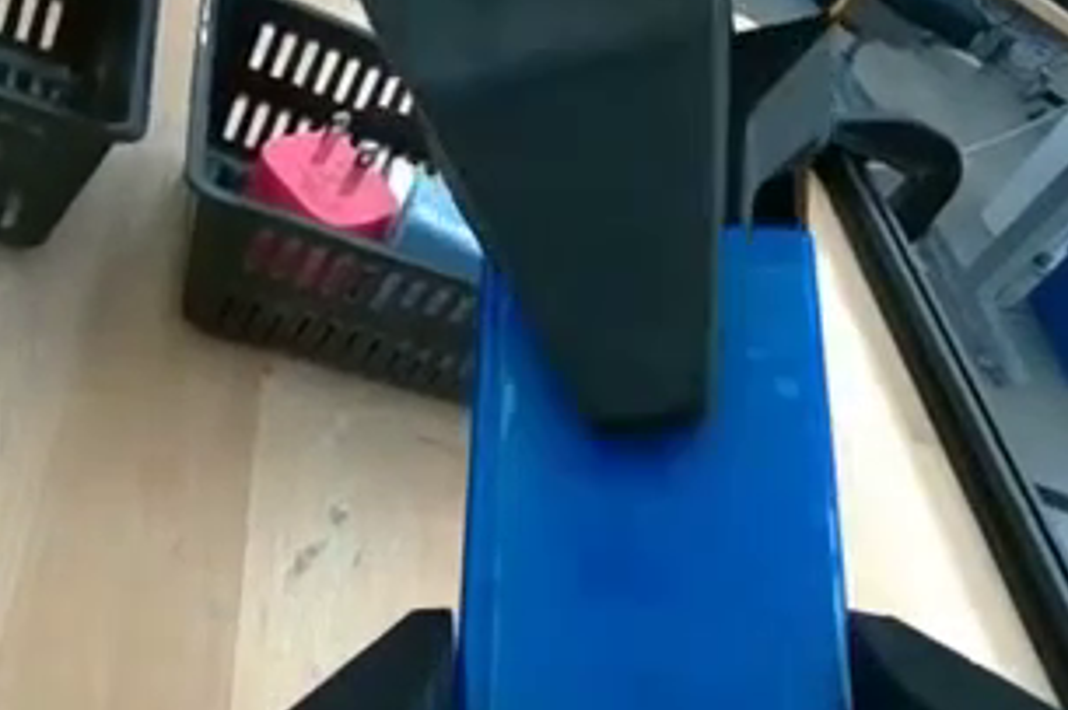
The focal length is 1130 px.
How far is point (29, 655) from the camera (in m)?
0.22
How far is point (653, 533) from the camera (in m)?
0.10
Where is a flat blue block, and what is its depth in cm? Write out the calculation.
Pixel: (656, 543)
Endpoints: (467, 542), (838, 542)
Apparent span = 838 - 467 = 371 px
Actual span: about 3.3 cm
Depth = focal length * actual span / apparent span = 1130 * 3.3 / 371 = 10.1 cm
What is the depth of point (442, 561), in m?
0.29
